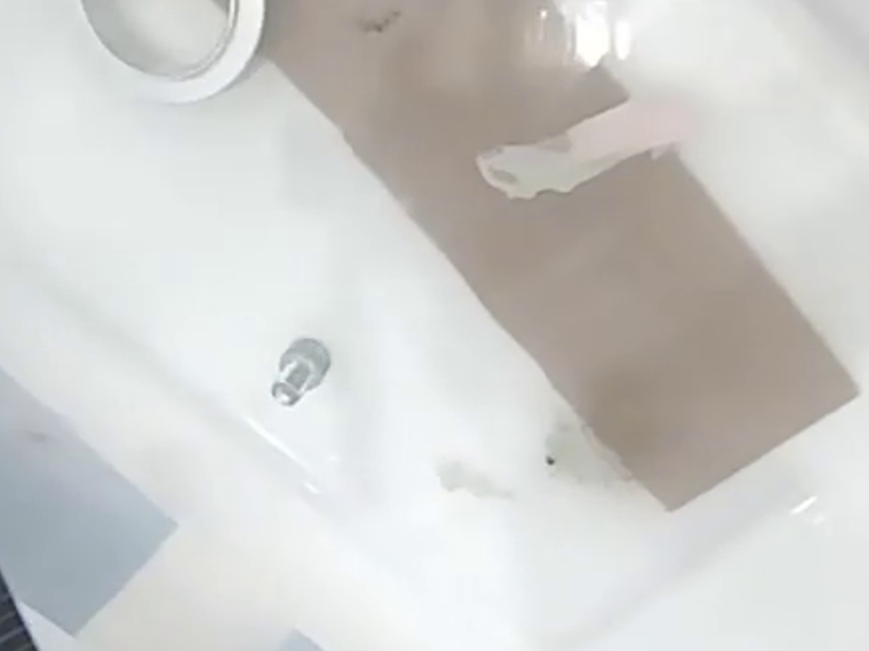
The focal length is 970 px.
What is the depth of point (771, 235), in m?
0.236
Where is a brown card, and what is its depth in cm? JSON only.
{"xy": [717, 355], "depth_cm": 25.3}
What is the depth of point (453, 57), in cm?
22.5
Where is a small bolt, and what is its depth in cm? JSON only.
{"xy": [297, 371], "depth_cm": 26.1}
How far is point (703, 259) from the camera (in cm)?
24.1
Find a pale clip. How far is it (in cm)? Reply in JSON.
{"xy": [577, 155], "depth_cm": 23.3}
